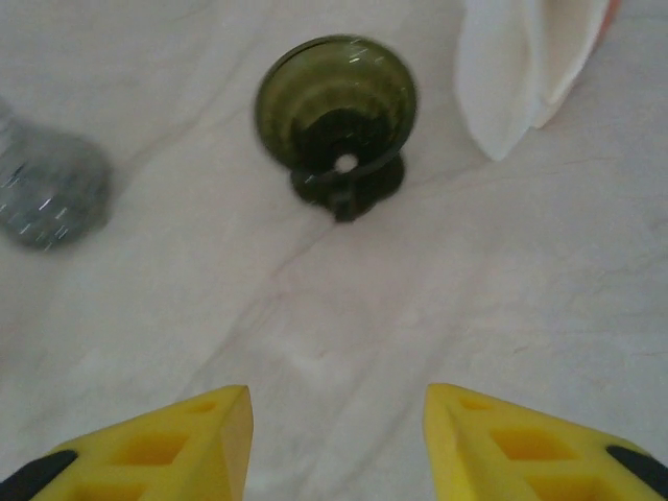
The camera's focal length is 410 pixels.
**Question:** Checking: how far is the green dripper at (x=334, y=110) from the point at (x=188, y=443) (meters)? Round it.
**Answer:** 0.26 m

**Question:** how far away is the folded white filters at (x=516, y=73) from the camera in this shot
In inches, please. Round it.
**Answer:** 12 in

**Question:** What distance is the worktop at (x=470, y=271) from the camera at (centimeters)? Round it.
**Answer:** 30 cm

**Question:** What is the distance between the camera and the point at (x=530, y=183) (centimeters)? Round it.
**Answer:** 31 cm

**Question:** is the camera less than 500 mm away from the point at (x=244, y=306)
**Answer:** yes

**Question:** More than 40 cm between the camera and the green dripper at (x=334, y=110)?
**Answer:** no

